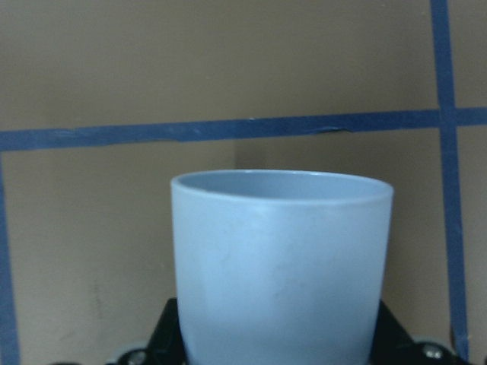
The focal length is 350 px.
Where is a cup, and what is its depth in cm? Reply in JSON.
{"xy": [279, 249], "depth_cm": 12.0}
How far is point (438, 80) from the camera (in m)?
0.190
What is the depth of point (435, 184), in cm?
19.1
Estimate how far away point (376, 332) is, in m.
0.131
